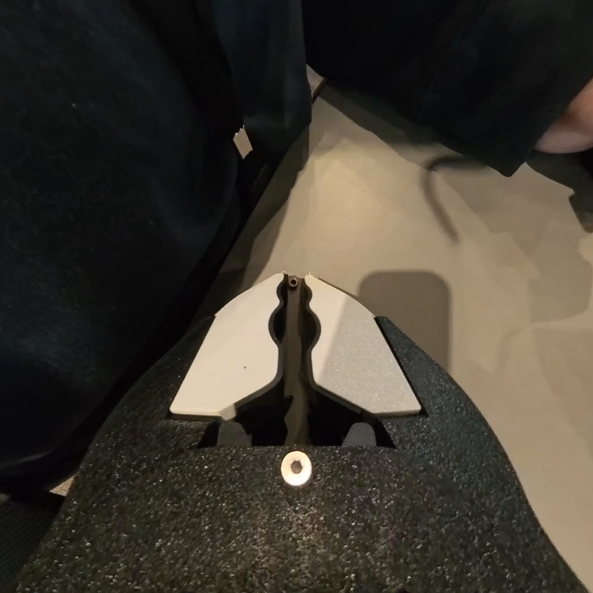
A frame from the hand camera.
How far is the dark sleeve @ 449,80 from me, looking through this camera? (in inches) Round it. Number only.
5
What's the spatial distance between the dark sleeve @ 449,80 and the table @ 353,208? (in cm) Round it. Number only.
8
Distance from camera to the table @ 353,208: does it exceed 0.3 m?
No.
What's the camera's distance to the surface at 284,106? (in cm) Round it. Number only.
13
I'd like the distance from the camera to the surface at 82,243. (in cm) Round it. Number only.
8
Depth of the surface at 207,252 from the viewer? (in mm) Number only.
135
